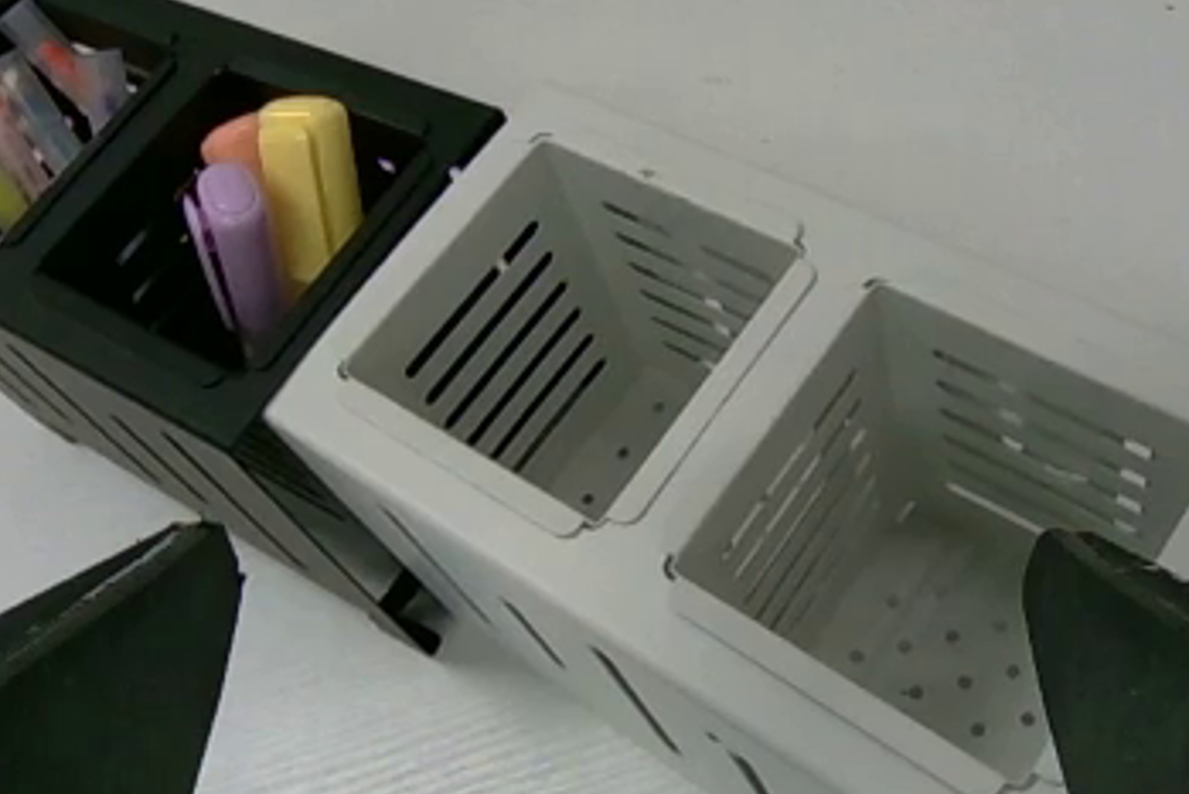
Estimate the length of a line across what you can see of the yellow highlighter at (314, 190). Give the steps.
Actual size ≈ 2.1 cm
Opposite edges: (270, 197), (354, 185)
Size in pixels = √((354 - 270)² + (197 - 185)²) = 85 px
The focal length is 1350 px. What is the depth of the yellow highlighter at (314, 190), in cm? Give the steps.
Depth = focal length · actual size / size in pixels = 1350 · 2.1 / 85 = 33.4 cm
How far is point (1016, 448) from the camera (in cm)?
29.2
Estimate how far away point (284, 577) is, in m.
0.422
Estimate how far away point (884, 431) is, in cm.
31.6
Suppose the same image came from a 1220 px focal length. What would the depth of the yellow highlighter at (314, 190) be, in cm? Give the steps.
Depth = focal length · actual size / size in pixels = 1220 · 2.1 / 85 = 30.1 cm
